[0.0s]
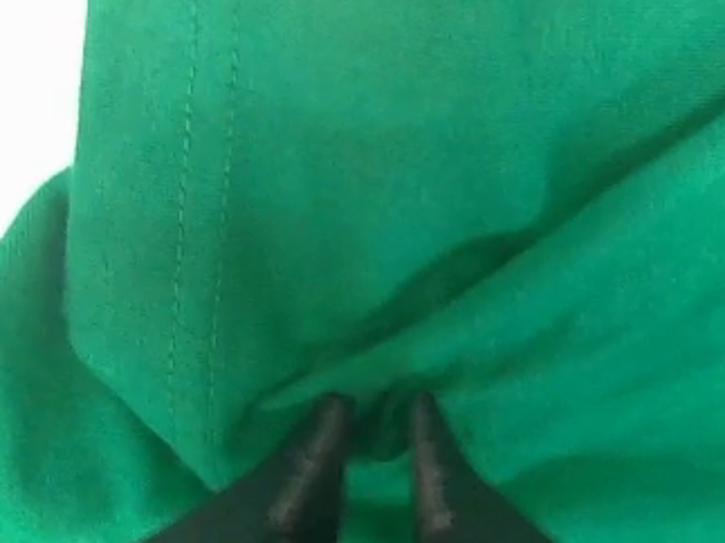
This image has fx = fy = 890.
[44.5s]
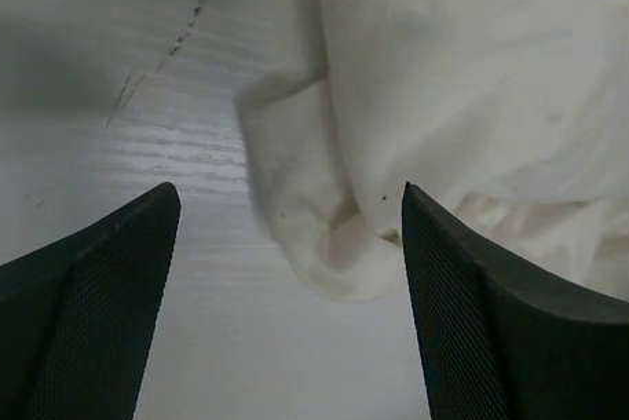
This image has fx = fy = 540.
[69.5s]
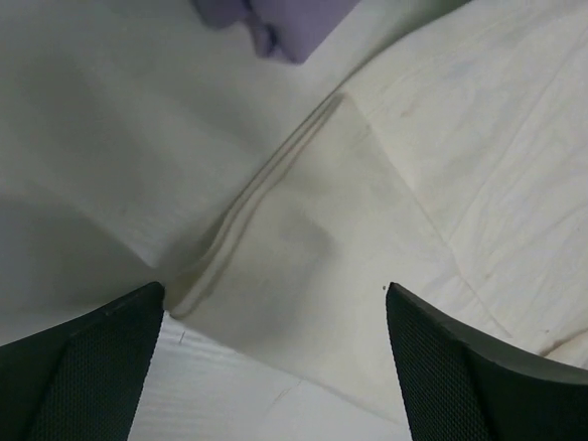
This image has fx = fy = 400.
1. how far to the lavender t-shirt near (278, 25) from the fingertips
8.9 cm.
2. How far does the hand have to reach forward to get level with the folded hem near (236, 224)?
2.3 cm.
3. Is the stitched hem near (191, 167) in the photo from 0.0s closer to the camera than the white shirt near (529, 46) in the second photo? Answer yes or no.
Yes.
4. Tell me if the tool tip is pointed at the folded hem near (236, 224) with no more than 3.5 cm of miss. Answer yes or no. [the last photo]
Yes.
